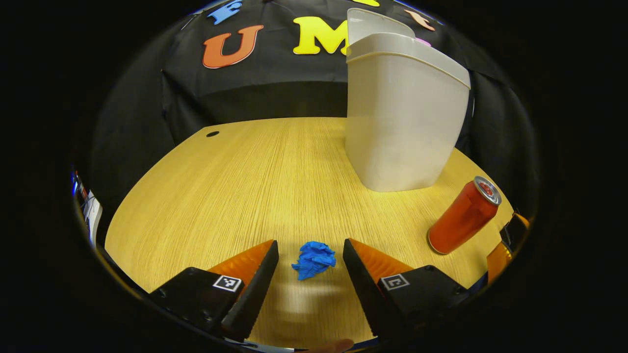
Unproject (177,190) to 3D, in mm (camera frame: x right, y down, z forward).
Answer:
(-266, 21, 226)

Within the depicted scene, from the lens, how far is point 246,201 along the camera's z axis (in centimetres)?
21.9

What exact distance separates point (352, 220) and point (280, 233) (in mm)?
94

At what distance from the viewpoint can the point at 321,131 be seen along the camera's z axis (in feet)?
1.51

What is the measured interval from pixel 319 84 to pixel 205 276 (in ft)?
2.16

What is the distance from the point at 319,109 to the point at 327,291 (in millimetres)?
635

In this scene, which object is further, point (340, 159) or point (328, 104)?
point (328, 104)

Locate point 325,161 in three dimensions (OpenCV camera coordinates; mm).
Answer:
(28, -46, 315)

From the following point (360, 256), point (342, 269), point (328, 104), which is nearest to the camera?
point (360, 256)

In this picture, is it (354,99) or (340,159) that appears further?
(340,159)

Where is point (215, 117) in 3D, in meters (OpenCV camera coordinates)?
(-0.413, -0.314, 0.532)

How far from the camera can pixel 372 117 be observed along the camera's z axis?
180mm

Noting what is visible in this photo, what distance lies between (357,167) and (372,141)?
0.08 m

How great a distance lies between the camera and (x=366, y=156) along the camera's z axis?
222 millimetres

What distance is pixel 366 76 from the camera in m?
0.16

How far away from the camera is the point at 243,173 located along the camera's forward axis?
0.28 m

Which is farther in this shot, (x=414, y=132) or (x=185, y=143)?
(x=185, y=143)

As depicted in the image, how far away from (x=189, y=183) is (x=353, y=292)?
341mm

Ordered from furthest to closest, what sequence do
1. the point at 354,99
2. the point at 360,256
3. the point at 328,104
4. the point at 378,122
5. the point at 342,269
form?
the point at 328,104 → the point at 354,99 → the point at 378,122 → the point at 342,269 → the point at 360,256

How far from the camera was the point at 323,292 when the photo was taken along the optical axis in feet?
0.39

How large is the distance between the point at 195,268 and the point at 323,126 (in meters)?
0.52

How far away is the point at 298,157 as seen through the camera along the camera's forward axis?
327 mm

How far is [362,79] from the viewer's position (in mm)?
178
